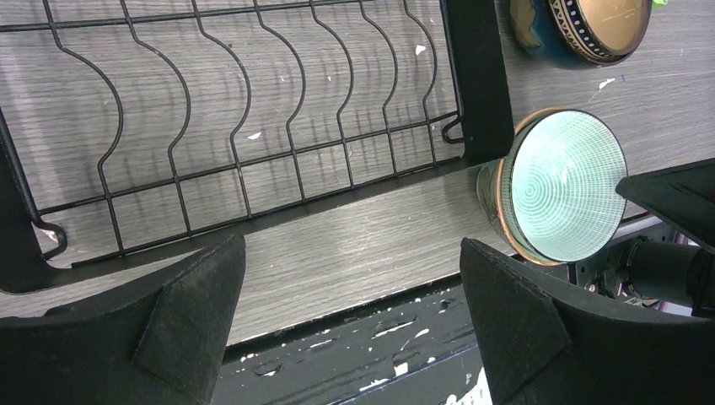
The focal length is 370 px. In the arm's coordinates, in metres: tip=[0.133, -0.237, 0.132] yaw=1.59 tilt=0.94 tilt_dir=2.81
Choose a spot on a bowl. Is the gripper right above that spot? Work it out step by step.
Bowl: at (552, 202)
Where the gripper would land: (281, 227)
Error right in the picture ≈ 0.212 m
Error up in the picture ≈ 0.017 m
Picture right, in the arm's axes = (cos(yaw), sin(yaw)) = (cos(1.59), sin(1.59)) = (-0.019, 1.000)
Picture up, in the arm's axes = (-sin(yaw), cos(yaw)) = (-1.000, -0.019)
Move = error right × picture right + error up × picture up = 0.212 × (-0.019, 1.000) + 0.017 × (-1.000, -0.019) = (-0.021, 0.212) m
New position = tip + move = (0.133, -0.237) + (-0.021, 0.212) = (0.112, -0.025) m
Distance to move = √((-0.021)² + 0.212²) = 0.213 m
Lined up (within 0.02 m)? 0.213 ≥ 0.02, so no
